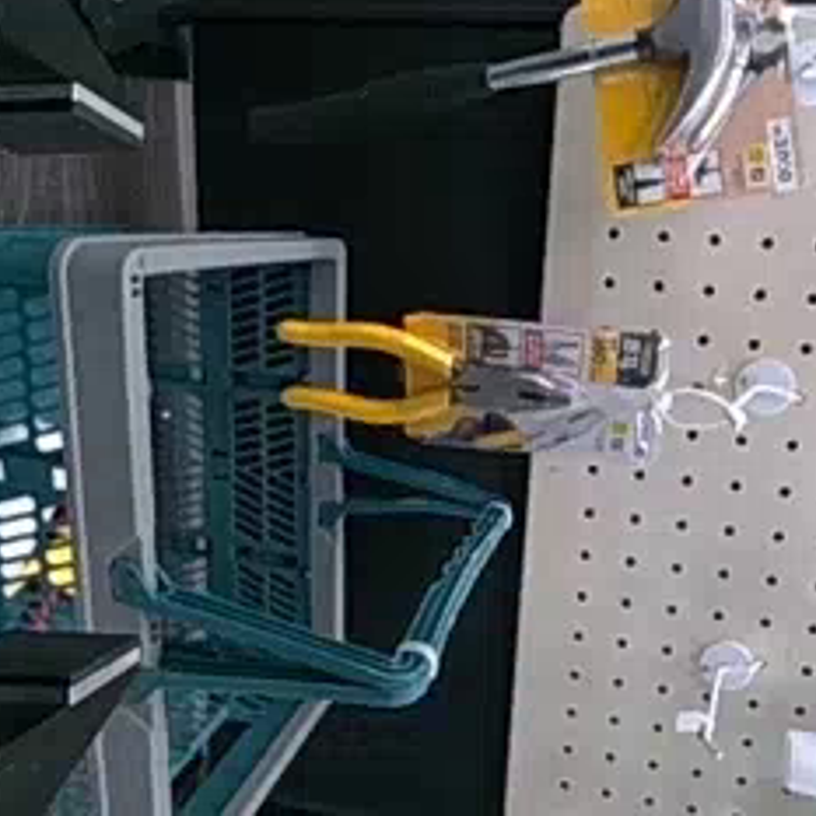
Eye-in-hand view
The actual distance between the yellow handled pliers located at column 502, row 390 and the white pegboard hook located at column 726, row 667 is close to 9.6 in.
